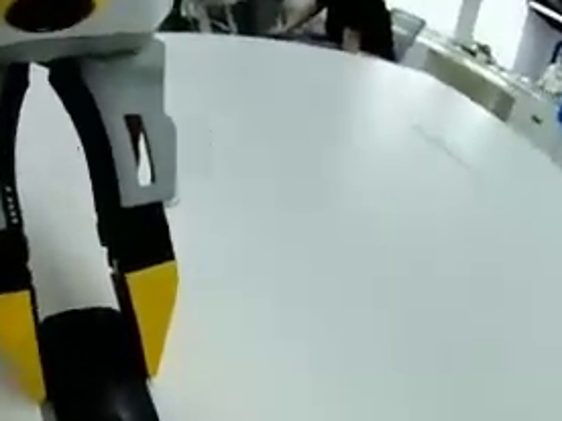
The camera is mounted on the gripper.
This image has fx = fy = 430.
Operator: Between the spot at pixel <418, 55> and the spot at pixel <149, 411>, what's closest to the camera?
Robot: spot at pixel <149, 411>
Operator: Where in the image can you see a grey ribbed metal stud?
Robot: Not in view.
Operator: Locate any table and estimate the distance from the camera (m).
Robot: <410, 332>, 0.23m
